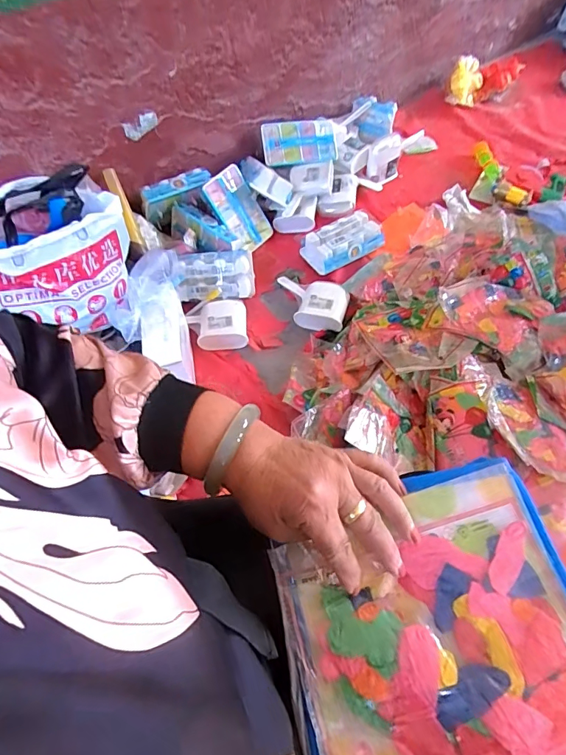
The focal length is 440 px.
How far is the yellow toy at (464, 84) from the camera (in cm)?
132.5
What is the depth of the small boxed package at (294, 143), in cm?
111.9
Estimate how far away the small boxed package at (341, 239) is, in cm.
105.4
